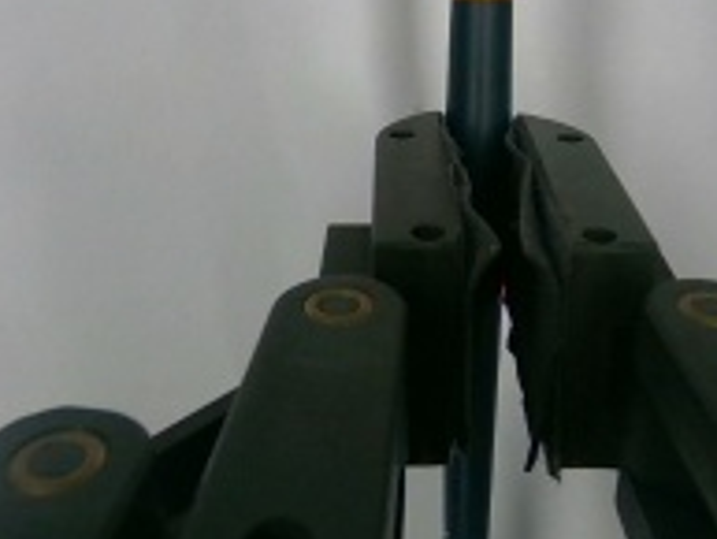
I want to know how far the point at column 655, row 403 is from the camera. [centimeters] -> 7.3 centimeters
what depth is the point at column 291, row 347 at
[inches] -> 2.8 inches
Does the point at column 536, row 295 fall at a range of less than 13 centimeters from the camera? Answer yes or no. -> Yes
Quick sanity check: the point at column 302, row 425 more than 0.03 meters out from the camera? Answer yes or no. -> Yes
